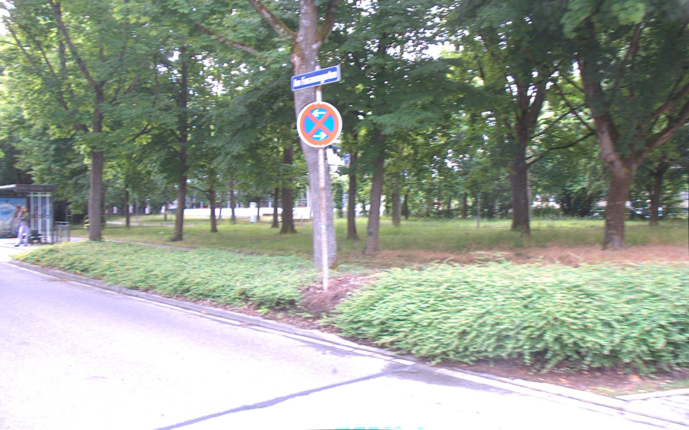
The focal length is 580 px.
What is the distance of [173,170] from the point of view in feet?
81.3

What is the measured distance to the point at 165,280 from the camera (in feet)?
35.7

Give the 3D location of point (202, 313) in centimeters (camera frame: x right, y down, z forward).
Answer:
(-240, 157, 939)

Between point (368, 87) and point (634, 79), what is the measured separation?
589 centimetres

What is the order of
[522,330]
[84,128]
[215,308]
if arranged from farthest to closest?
[84,128] → [215,308] → [522,330]

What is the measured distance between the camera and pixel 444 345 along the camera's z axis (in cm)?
600

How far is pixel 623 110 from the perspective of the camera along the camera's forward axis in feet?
41.9

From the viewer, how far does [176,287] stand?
10.4 metres

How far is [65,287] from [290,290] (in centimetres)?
752

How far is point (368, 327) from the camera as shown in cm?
690

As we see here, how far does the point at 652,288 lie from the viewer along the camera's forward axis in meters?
5.66

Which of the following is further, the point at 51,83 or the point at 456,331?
the point at 51,83

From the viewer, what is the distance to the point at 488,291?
20.2 ft

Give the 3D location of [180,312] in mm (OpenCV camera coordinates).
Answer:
(-2813, 1596, 9608)

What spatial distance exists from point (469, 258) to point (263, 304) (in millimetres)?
7126

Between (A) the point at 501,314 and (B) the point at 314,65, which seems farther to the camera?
(B) the point at 314,65

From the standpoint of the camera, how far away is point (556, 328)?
214 inches

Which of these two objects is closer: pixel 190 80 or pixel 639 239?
pixel 639 239

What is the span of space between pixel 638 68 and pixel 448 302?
893cm

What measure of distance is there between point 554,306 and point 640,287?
1017 mm

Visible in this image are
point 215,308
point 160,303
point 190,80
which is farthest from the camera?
point 190,80

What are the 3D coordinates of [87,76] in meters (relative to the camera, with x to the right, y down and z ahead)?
(-7.33, -3.60, 16.15)

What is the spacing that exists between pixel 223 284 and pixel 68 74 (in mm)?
9657
